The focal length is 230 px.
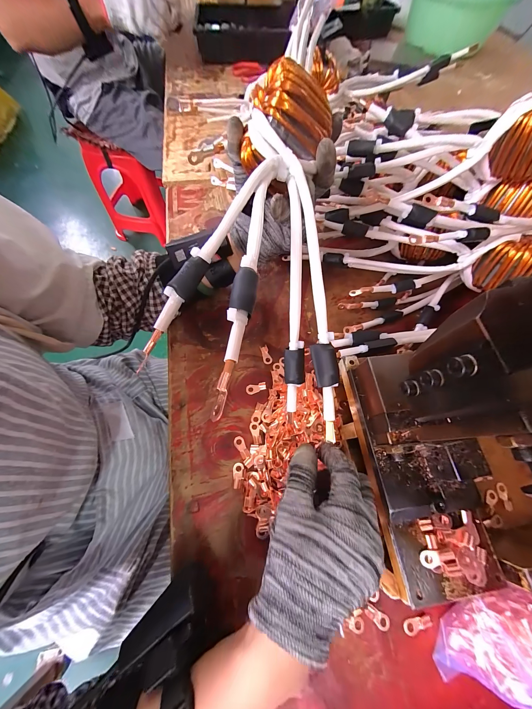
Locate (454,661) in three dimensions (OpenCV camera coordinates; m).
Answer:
(0.165, 0.269, 0.205)

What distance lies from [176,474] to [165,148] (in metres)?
0.611

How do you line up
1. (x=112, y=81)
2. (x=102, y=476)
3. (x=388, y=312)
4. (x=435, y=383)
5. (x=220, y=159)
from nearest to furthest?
(x=435, y=383) < (x=102, y=476) < (x=388, y=312) < (x=220, y=159) < (x=112, y=81)

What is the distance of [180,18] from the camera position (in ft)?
2.290

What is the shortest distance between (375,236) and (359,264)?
0.127 ft

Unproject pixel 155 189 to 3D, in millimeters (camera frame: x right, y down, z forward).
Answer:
(-508, -760, 1079)

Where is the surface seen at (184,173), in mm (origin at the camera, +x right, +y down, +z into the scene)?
(-160, -357, 462)

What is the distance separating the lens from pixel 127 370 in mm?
399

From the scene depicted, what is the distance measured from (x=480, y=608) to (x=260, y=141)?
44.0 cm

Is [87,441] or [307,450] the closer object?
[307,450]

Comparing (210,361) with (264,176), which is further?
(210,361)

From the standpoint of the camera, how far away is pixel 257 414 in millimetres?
281

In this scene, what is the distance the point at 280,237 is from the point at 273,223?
0.018 m

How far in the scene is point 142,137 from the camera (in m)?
0.880

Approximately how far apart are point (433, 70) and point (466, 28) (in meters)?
0.720

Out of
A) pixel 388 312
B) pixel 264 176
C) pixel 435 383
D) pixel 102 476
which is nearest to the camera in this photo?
pixel 435 383

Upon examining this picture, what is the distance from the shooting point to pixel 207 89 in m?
0.606

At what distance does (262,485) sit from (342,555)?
0.367ft

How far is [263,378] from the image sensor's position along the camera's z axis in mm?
301

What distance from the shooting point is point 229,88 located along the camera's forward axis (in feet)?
2.012

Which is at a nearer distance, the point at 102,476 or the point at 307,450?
the point at 307,450

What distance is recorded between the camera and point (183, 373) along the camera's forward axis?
29.7cm

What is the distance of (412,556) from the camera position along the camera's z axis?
7.32 inches
